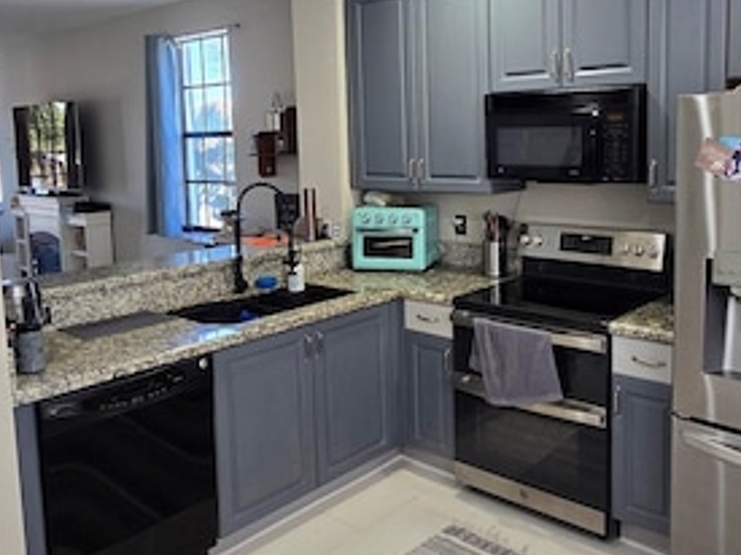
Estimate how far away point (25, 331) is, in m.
2.148
